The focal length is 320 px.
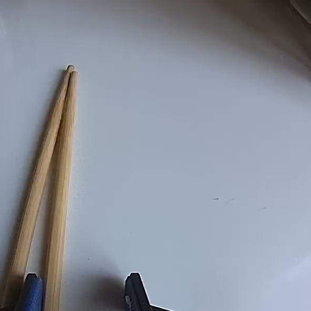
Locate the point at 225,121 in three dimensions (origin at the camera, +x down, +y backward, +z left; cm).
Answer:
(-2.1, -18.9, -4.2)

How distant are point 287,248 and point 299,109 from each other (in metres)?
0.109

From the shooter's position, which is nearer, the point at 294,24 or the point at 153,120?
the point at 153,120

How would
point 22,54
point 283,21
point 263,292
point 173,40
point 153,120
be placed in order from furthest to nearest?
point 283,21
point 173,40
point 22,54
point 153,120
point 263,292

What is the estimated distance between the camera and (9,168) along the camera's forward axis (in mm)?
147

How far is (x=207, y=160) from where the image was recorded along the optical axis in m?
0.169

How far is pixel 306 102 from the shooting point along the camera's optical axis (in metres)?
0.219

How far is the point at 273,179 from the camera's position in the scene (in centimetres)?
16.9

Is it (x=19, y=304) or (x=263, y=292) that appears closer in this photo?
(x=19, y=304)

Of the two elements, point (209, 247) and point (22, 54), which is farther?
point (22, 54)

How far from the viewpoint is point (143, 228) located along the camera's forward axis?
0.456 feet

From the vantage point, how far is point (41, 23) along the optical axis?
23.7 centimetres

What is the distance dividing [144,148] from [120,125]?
0.020 metres

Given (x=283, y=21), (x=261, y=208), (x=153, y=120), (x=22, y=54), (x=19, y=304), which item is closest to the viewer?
(x=19, y=304)

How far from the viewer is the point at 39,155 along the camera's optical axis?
15.1 centimetres

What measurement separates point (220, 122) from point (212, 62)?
0.061m

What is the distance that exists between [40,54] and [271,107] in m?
0.160

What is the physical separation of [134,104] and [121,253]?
9.0 centimetres

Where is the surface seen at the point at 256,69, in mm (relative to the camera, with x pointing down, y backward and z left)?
(-66, -231, -78)

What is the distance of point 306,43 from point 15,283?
31.5 centimetres

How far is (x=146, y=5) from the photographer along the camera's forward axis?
0.273 m

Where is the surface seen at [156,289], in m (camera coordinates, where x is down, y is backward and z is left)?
(0.053, -0.123, -0.002)

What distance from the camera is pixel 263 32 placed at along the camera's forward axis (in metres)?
0.276
